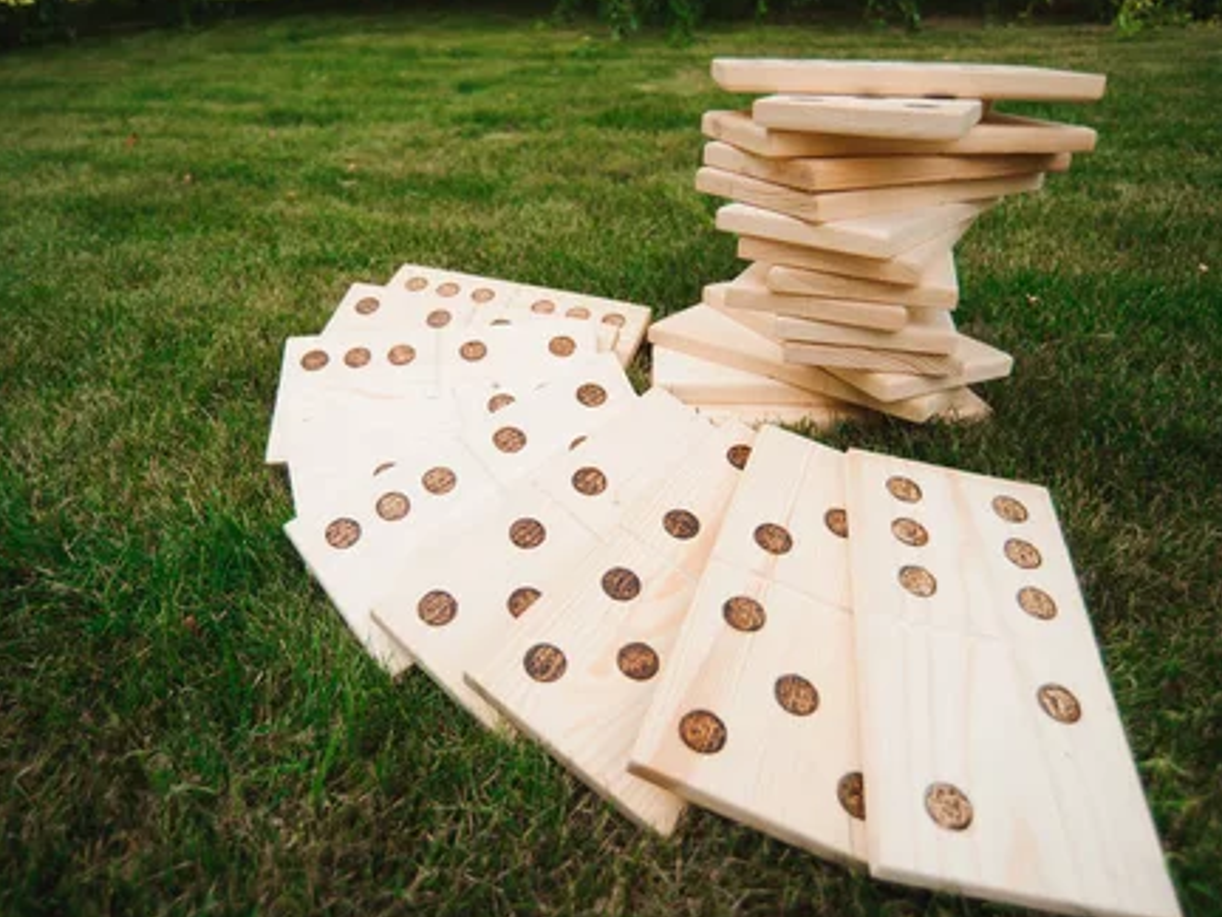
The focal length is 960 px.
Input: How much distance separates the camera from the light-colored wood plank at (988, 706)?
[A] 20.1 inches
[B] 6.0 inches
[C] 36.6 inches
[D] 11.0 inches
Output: A
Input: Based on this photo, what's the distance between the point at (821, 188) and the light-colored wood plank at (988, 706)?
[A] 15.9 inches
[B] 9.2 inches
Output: A
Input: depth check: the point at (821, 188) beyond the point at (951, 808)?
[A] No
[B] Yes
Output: B
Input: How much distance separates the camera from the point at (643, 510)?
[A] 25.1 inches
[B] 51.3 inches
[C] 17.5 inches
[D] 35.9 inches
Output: A
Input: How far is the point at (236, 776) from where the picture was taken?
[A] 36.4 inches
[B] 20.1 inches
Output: B
